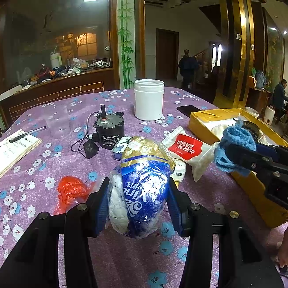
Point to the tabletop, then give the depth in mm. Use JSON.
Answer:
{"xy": [34, 177], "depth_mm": 182}

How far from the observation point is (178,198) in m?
0.087

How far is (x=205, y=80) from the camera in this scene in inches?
114.68

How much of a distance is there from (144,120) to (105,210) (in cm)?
31.6

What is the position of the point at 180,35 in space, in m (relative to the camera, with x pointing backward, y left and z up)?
(-3.703, -1.385, 3.954)

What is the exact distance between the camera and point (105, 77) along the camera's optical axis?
41.21 inches

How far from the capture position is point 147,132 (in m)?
0.313

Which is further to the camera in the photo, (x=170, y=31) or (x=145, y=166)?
(x=170, y=31)

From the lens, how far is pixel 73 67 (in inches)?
36.86

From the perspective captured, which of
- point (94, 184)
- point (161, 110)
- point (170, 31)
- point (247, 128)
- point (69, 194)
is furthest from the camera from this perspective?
point (170, 31)

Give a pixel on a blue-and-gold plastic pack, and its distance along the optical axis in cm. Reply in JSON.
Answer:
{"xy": [145, 177], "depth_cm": 10.2}

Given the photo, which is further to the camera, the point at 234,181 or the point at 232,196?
the point at 234,181

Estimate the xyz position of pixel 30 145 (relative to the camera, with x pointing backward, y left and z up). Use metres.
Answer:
(-0.270, 0.300, -0.002)

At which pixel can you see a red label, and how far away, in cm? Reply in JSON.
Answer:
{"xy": [189, 150], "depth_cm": 20.5}

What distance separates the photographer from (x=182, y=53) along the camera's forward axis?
4.088 meters

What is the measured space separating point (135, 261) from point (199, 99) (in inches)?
23.78

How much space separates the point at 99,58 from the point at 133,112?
0.990 m

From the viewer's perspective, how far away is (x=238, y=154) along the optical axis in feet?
0.349

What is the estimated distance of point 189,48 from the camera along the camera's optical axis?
12.891 feet

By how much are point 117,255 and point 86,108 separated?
44.7cm
